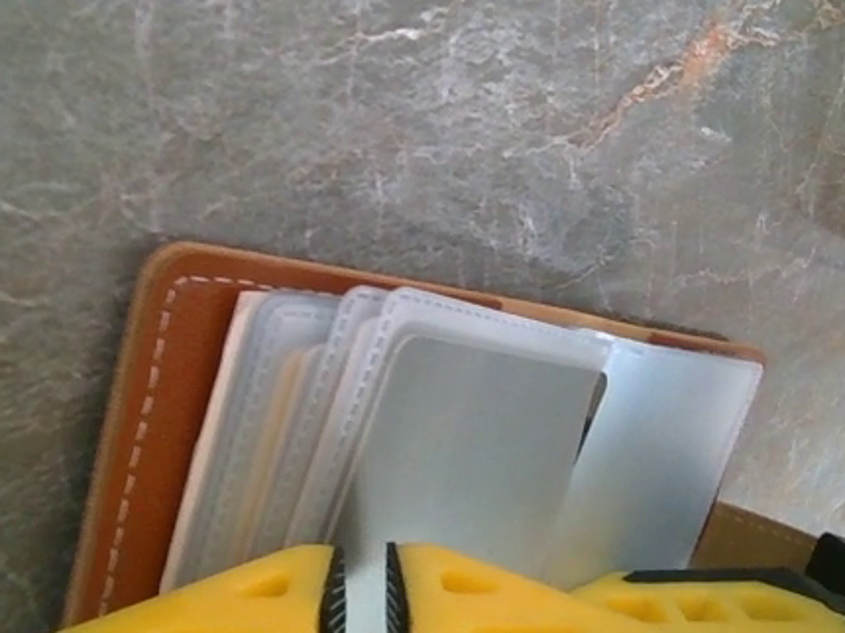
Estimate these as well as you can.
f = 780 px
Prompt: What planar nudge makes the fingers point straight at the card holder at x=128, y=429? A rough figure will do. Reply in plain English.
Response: Needs 25 millimeters to the left and 24 millimeters up to point at the card holder at x=128, y=429.

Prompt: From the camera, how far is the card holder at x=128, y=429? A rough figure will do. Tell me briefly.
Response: Maybe 81 millimeters.

